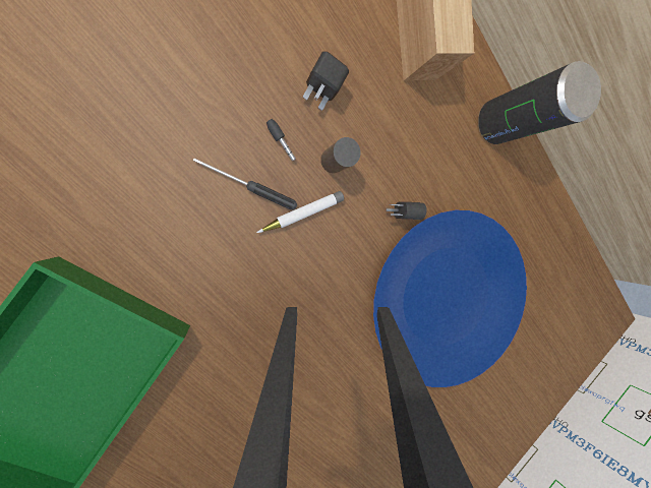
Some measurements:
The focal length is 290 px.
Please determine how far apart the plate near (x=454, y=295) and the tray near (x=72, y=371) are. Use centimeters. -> The distance of the plate near (x=454, y=295) from the tray near (x=72, y=371) is about 50.2 centimeters.
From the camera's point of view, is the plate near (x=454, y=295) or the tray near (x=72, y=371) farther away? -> For the tray near (x=72, y=371) versus the plate near (x=454, y=295), the deeper object is the plate.
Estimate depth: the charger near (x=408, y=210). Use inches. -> In camera coordinates, the charger near (x=408, y=210) has a depth of 14.9 inches.
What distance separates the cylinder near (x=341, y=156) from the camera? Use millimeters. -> The distance between the lens and the cylinder near (x=341, y=156) is 328 millimeters.
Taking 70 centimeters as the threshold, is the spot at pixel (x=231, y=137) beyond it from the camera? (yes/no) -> No
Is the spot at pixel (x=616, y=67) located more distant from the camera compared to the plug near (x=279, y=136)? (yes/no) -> Yes
